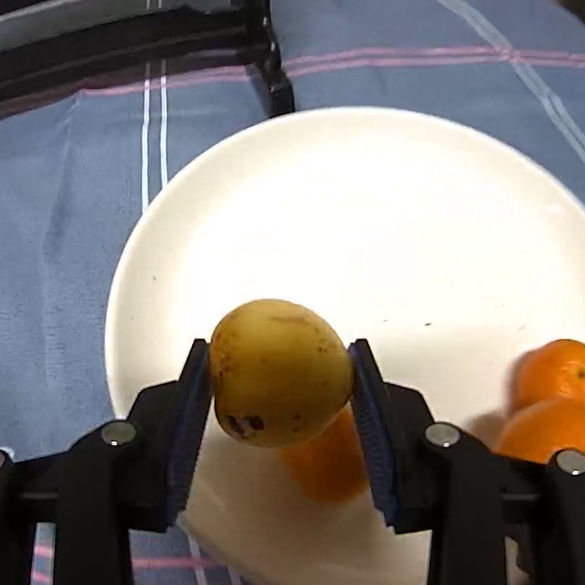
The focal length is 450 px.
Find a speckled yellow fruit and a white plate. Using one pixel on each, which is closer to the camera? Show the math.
Speckled yellow fruit: pixel (280, 366), depth ≈ 9.8 cm
White plate: pixel (417, 232), depth ≈ 23.2 cm
Comparison: 9.8 < 23.2
Closer: speckled yellow fruit
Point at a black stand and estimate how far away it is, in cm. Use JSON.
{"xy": [204, 35], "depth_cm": 30.1}
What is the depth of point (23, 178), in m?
0.26
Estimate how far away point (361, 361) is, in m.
0.11
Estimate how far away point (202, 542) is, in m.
0.12
